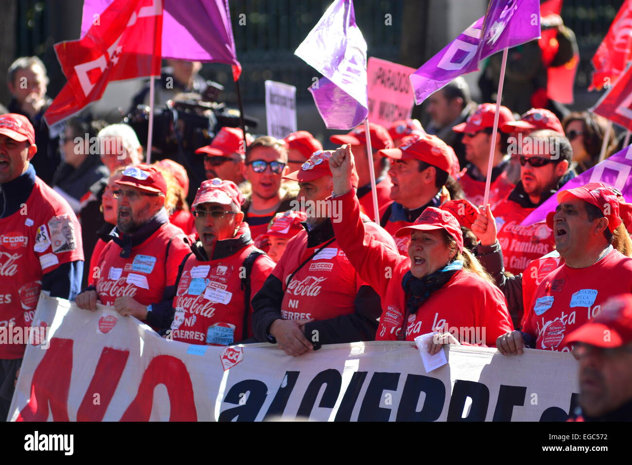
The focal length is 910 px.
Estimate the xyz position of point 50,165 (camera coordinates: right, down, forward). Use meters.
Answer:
(-2.91, -0.73, 9.95)

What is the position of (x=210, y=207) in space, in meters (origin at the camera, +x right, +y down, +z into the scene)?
(-0.67, -0.16, 5.78)

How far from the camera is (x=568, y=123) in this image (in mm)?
8328

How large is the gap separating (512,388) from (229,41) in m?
3.90

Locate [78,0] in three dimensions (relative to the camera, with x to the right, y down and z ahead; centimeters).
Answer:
(-395, -385, 1509)

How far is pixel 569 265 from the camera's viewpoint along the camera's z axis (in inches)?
178

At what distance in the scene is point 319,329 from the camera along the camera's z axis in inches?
201

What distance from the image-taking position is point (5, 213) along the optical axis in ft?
20.9

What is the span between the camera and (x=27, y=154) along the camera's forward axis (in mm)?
6633

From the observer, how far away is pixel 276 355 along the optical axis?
5285 millimetres

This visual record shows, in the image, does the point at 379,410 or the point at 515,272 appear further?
the point at 515,272

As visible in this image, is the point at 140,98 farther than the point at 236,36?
No

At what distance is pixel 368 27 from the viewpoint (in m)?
14.7

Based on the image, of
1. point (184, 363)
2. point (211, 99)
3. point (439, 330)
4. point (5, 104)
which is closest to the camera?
point (439, 330)

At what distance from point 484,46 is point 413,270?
5.45 feet

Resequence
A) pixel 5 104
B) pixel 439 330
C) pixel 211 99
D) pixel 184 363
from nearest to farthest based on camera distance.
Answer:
pixel 439 330 < pixel 184 363 < pixel 211 99 < pixel 5 104

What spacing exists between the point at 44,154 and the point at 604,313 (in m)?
8.22

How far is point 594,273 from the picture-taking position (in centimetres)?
440

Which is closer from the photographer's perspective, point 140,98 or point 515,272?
point 515,272

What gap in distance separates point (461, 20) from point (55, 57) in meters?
6.43

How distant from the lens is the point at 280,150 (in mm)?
7344

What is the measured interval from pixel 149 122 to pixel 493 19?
143 inches

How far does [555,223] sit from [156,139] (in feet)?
17.3
